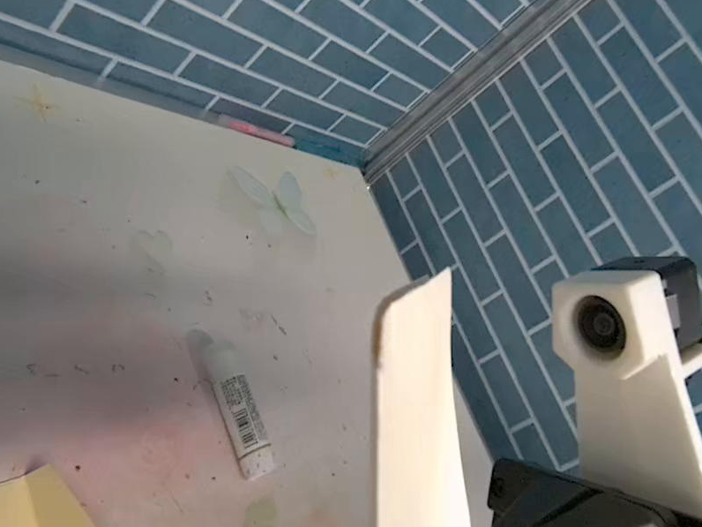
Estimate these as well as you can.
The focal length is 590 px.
Query: Which has the larger depth value, the surface at (571, 503) or the glue stick at (237, 405)?
Result: glue stick at (237, 405)
Query: Depth estimate for the surface at (621, 437), please. Measure in cm. Digits only.
Result: 20.7
Query: Would the surface at (239, 167) be farther from the viewpoint than the surface at (190, 324)? (Y/N)
Result: Y
Query: Is the surface at (621, 422) farther from the camera than the surface at (451, 48)? (Y/N)
Result: N
Query: Compute the norm of the vector from the glue stick at (237, 405) to the surface at (190, 324). Measure in cm. Digits only.
Result: 7.6
Query: Depth of the surface at (148, 153) from the viewer? Measure in cm. Digits only.
Result: 54.1
Query: what is distance between the surface at (239, 167) and the surface at (451, 48)
Measure in cm. Digits only.
Result: 32.5
Query: I'd like to know the distance between the surface at (148, 153) and the surface at (571, 503). Measure in cm. Digits only.
Result: 46.0
